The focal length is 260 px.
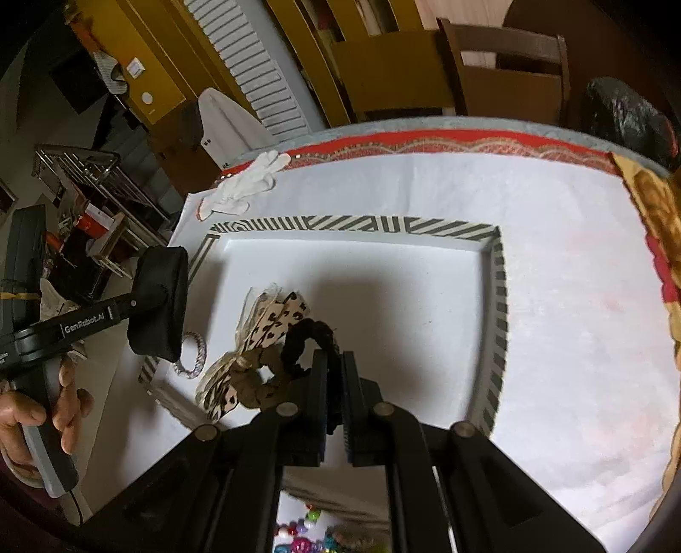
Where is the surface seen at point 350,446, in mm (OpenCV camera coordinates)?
(6, 46, 67)

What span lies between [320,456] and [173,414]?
20.6 cm

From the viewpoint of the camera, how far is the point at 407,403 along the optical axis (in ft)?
0.56

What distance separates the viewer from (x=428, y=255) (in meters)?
0.22

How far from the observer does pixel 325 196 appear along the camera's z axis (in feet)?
1.04

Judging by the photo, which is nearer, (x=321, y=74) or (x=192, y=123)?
(x=321, y=74)

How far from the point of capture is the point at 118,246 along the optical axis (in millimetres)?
2281

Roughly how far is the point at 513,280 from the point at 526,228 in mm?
66

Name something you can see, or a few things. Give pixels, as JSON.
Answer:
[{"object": "black scrunchie", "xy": [309, 336]}]

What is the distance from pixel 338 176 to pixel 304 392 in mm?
312

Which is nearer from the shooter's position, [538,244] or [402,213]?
[538,244]

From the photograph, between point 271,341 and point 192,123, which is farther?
point 192,123

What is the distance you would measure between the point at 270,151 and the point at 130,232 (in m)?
2.53

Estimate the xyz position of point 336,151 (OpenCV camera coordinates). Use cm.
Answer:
(1.3, -22.1, 37.0)

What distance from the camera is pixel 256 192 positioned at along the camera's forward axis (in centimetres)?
38.3

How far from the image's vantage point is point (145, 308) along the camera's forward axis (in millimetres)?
185

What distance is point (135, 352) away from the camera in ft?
0.64

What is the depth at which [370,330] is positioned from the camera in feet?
0.68
